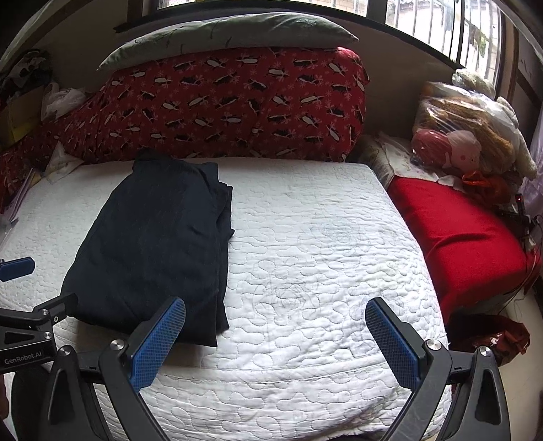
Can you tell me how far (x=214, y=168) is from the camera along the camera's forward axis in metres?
0.369

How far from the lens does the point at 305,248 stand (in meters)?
0.337

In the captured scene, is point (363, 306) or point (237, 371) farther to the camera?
point (363, 306)

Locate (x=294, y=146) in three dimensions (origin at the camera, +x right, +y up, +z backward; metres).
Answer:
(0.068, 0.220, -0.624)

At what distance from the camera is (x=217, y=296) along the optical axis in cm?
21.5

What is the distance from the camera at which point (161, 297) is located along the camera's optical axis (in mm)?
193

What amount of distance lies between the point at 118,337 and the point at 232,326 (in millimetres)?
161

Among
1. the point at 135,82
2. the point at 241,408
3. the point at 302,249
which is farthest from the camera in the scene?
the point at 135,82

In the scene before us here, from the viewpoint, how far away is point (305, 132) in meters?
0.595

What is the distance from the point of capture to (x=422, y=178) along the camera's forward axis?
591 mm

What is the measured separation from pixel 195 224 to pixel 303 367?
0.711ft

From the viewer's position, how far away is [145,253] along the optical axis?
222 mm

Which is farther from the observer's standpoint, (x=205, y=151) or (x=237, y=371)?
(x=205, y=151)

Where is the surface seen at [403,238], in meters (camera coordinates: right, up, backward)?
(0.264, -0.032, -0.379)

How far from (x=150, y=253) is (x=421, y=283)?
0.420 meters

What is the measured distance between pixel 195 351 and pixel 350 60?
2.389 feet

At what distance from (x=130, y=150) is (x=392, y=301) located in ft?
2.625

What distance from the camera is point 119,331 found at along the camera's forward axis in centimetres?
17.2

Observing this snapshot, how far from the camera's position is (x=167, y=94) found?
1.626 feet

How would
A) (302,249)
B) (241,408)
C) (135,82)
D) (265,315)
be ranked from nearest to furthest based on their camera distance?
(241,408) < (265,315) < (302,249) < (135,82)

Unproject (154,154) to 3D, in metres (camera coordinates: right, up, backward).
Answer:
(-0.257, 0.151, -0.419)

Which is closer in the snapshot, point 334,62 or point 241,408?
point 241,408

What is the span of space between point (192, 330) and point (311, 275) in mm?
180
